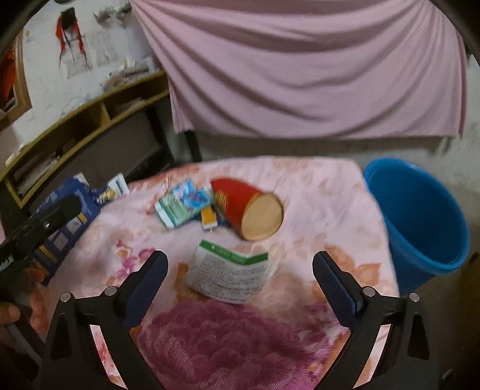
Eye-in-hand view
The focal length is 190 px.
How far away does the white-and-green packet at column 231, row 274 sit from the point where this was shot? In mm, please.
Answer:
142 millimeters
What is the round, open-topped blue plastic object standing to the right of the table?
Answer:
A blue tub
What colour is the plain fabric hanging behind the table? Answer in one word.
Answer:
Pink
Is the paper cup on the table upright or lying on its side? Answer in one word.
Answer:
Lying
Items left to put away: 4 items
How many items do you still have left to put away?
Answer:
4 items
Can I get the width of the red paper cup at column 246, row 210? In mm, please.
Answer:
48 millimeters
